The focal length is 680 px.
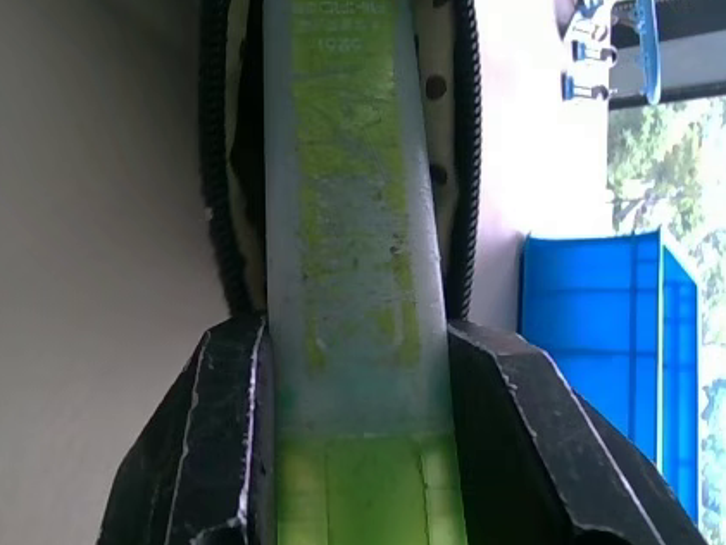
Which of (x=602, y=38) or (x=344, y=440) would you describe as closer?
(x=344, y=440)

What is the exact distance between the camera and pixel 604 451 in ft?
0.217

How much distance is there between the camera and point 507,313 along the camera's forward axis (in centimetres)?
43.7

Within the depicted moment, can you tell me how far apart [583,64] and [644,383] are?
0.315m

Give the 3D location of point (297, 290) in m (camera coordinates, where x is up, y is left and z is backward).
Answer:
(-0.002, 0.009, -0.090)

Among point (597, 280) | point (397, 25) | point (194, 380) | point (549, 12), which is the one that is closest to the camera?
point (194, 380)

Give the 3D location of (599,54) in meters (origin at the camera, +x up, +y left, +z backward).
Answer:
(0.187, -0.201, -0.594)

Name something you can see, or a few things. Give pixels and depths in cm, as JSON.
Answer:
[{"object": "highlighter", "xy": [354, 263], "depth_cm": 9.2}]

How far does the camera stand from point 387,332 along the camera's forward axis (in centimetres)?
8.9

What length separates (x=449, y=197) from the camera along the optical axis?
110 millimetres

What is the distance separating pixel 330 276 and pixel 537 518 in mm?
40

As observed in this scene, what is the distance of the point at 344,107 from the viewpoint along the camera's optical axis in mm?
101

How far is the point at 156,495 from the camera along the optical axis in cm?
5.9

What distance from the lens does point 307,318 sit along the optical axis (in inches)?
3.50

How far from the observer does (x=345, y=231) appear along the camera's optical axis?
9.3cm

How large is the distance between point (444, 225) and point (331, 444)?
0.137 ft

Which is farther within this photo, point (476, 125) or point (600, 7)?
point (600, 7)
